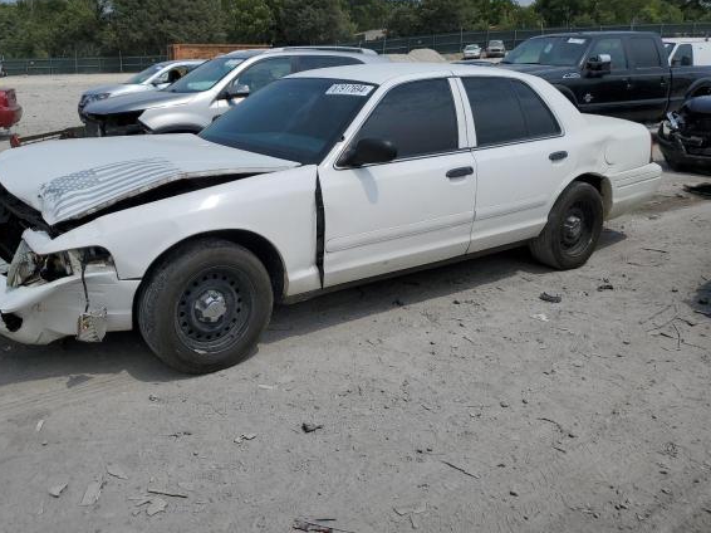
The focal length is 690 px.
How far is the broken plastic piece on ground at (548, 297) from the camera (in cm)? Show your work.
Opposite edges: (539, 295), (561, 300)
True size ≈ 17.2 cm
Size in the image = √((561 − 539)² + (300 − 295)²) = 23 px
Distance from the camera = focal length × true size / size in the image = 690 × 17.2 / 23 = 516.0 cm
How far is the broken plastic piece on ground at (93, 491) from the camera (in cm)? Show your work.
Opposite edges: (97, 480), (88, 506)
True size ≈ 11.8 cm
Size in the image = √((97 − 88)² + (506 − 480)²) = 28 px
Distance from the camera = focal length × true size / size in the image = 690 × 11.8 / 28 = 290.8 cm
